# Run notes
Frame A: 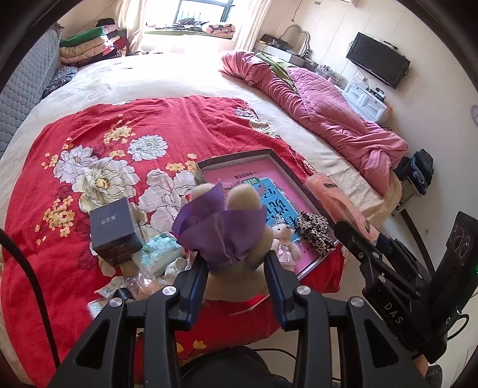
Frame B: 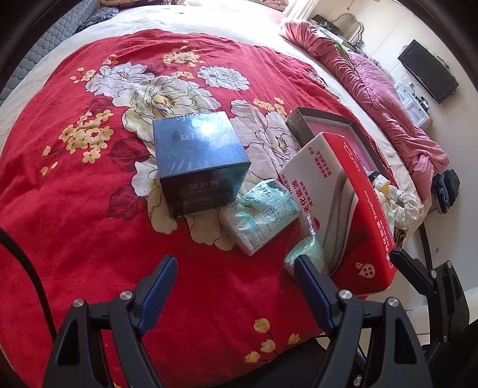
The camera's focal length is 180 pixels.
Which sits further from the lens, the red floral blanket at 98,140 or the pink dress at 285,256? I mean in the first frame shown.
red floral blanket
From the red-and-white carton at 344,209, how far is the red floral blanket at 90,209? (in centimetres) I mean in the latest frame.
25
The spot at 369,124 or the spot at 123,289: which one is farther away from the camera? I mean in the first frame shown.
spot at 369,124
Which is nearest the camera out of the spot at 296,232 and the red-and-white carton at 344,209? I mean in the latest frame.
red-and-white carton at 344,209
